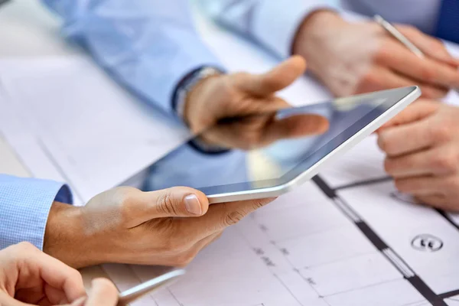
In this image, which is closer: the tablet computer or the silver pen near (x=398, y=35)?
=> tablet computer
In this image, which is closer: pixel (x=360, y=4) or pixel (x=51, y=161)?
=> pixel (x=51, y=161)
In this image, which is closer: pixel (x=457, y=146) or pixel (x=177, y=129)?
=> pixel (x=457, y=146)
